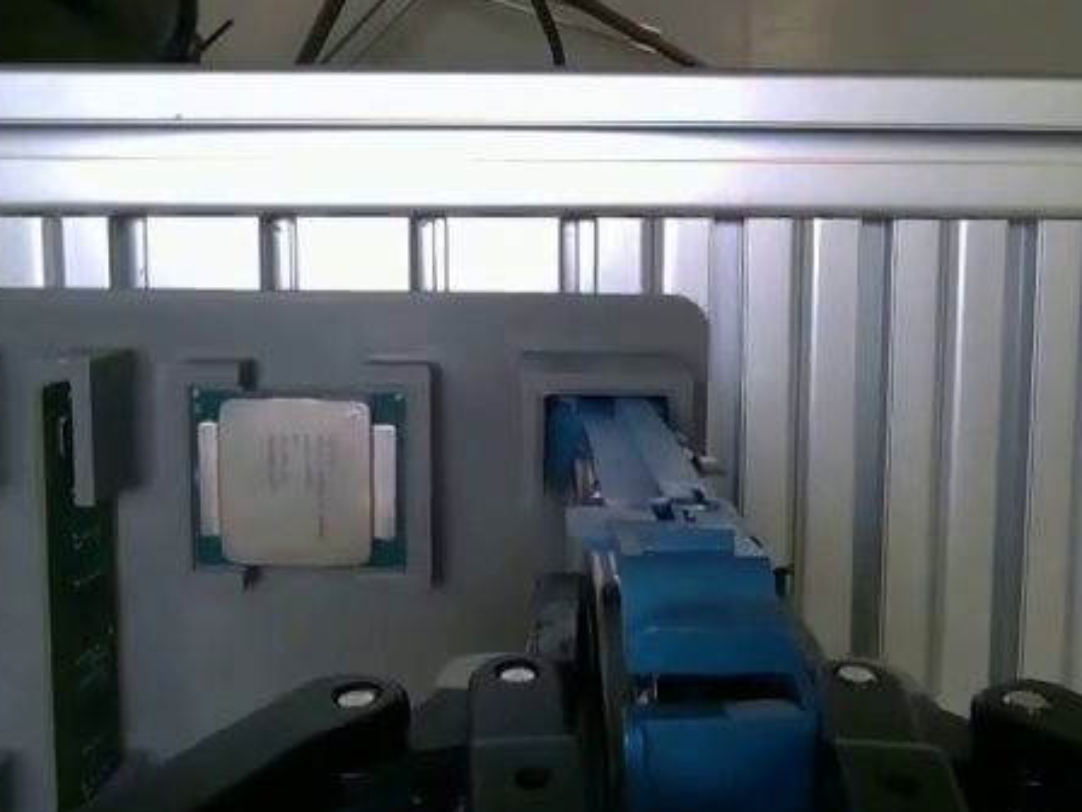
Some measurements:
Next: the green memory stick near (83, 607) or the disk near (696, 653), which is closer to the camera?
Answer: The disk is closest.
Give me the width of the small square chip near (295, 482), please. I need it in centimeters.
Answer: About 5.0 centimeters, judging by the image.
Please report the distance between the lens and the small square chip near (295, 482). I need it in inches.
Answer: Approximately 9.3 inches.
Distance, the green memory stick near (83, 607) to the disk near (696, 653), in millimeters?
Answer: Close to 190 millimeters.
